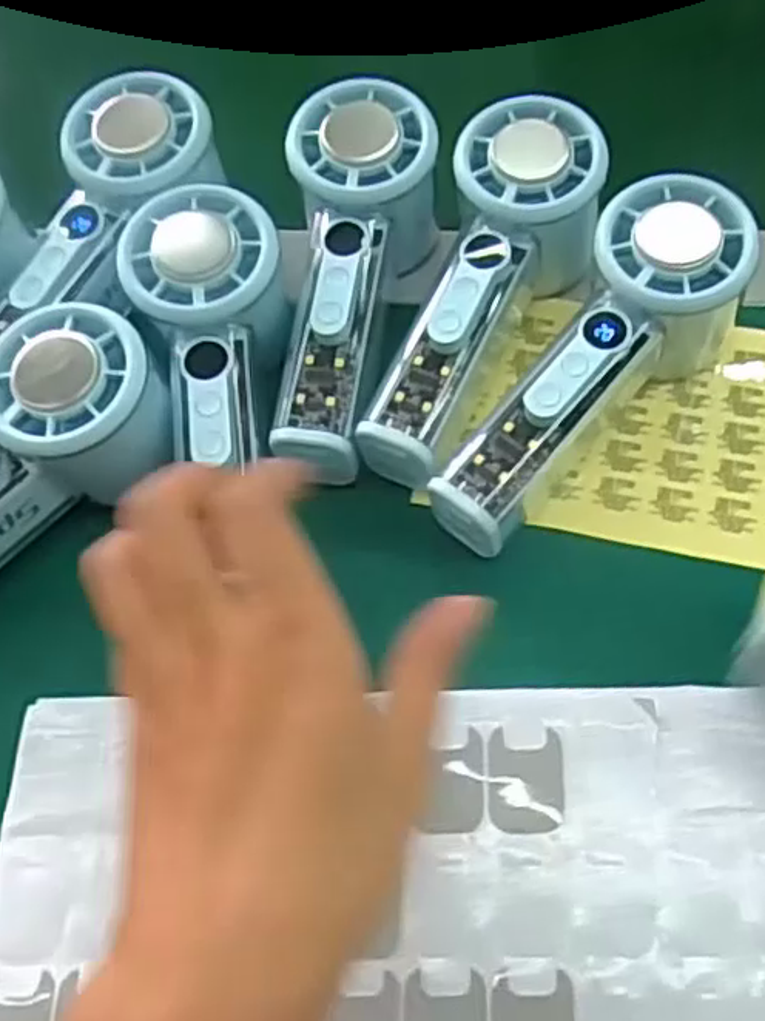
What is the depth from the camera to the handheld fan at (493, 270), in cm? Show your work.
Edge pixels: (556, 96), (417, 490)
Real size parallel to the image plane: about 15.9 cm
Size in the image = sqrt((556 - 417)^2 + (490 - 96)^2) = 418 px
Focal length: about 950 px
Distance from the camera = focal length * real size / size in the image = 950 * 15.9 / 418 = 36.1 cm
